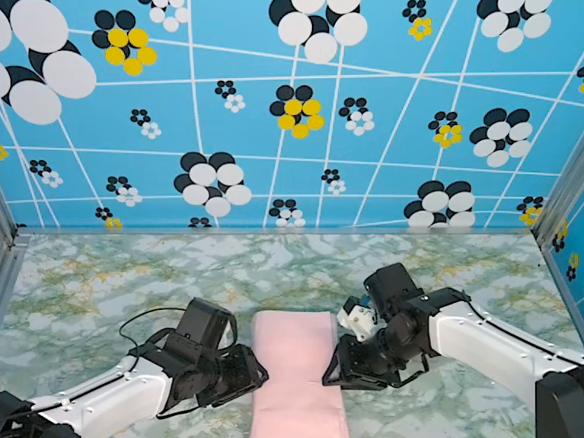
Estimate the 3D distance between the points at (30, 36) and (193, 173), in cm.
38.7
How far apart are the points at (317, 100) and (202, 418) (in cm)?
61.2
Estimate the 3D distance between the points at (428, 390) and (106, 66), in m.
0.80
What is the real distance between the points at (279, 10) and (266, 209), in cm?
42.9
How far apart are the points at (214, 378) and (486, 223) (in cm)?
80.2
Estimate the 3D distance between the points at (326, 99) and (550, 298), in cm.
59.4
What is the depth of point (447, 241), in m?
1.21
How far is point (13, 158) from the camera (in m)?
1.13
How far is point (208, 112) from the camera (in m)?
1.06
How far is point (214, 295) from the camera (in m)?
1.13
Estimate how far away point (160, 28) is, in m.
0.93
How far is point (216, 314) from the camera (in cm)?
74.0
